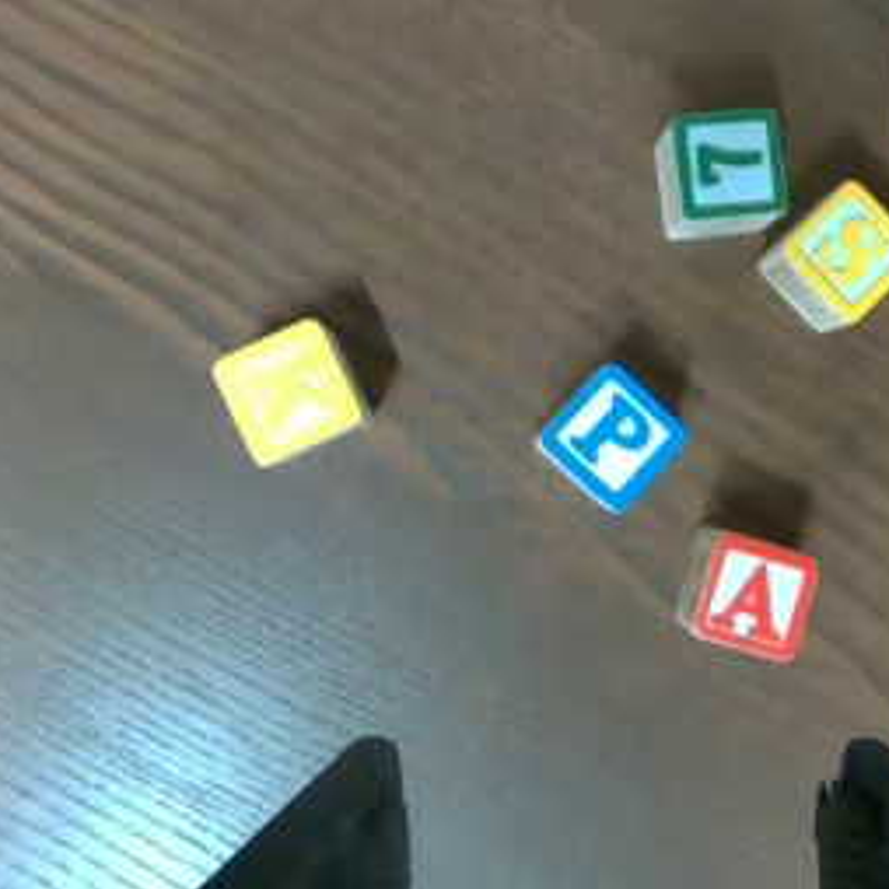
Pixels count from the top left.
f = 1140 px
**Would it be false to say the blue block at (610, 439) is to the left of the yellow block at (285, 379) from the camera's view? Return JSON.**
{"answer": "yes"}

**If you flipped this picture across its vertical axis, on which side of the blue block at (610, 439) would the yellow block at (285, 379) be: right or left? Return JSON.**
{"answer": "right"}

